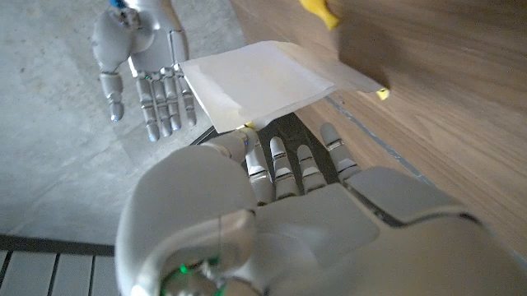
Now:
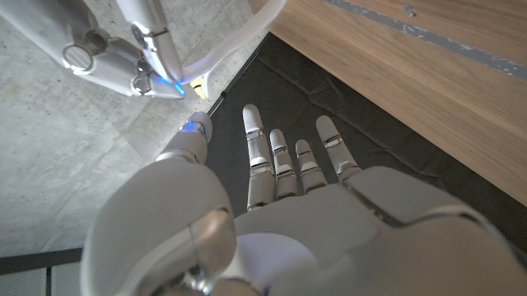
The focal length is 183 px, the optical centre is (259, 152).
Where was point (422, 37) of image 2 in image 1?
[350, 118]
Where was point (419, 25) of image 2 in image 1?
[347, 110]
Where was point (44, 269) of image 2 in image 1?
[4, 252]
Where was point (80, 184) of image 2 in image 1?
[67, 175]
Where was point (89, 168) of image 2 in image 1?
[80, 163]
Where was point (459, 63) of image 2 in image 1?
[372, 143]
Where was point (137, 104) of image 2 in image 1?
[139, 116]
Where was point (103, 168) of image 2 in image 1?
[93, 166]
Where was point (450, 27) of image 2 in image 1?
[362, 117]
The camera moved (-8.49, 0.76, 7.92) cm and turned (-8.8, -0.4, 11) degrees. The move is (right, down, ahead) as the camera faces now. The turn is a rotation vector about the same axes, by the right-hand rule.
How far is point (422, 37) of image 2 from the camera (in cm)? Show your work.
Match in image 1: (350, 118)
Lens distortion: small, but non-square pixels can throw off triangulation
Estimated depth ≈ 29.2 cm
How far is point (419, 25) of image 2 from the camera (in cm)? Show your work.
Match in image 1: (347, 110)
Lens distortion: small, but non-square pixels can throw off triangulation
Estimated depth ≈ 28.3 cm
